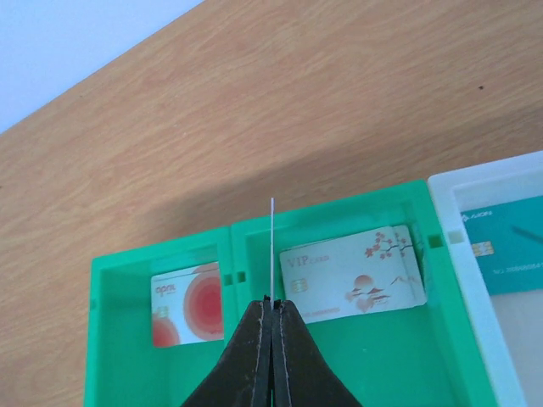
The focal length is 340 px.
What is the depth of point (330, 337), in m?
0.24
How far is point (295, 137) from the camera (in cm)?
30.9
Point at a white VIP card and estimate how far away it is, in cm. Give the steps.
Pixel: (351, 275)
Edge pixels: (285, 292), (404, 265)
Span in pixels = sqrt((404 - 285)^2 + (292 - 265)^2) = 122 px
Physical span: about 8.5 cm
Depth = focal length * physical span / span in pixels = 340 * 8.5 / 122 = 23.7 cm
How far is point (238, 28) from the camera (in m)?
0.38
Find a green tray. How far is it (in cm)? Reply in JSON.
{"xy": [416, 356], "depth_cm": 22.2}
